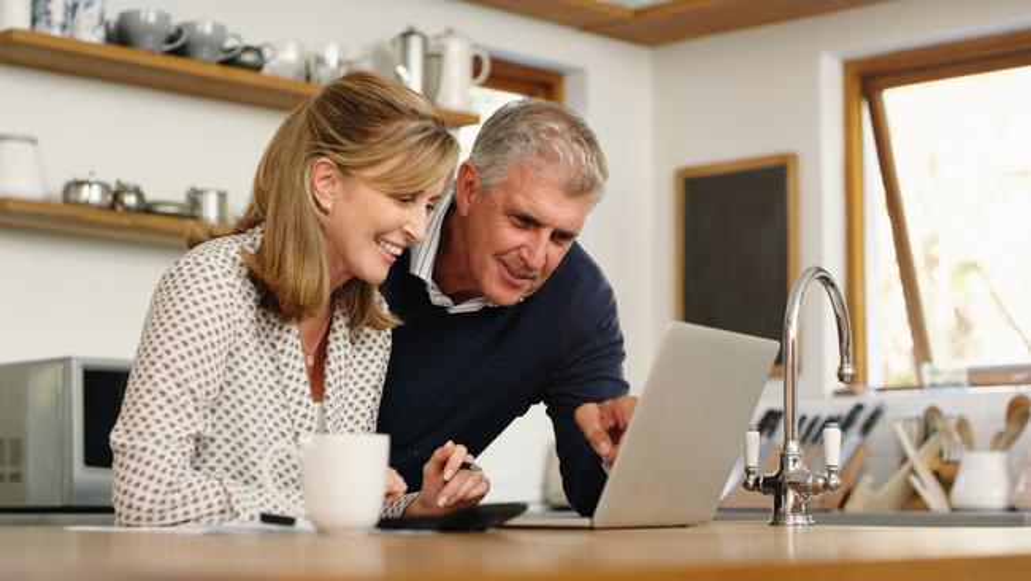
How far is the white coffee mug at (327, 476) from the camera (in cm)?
164.0
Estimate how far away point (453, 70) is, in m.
4.727
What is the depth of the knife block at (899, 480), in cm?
462.9
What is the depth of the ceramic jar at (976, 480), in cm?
443.0
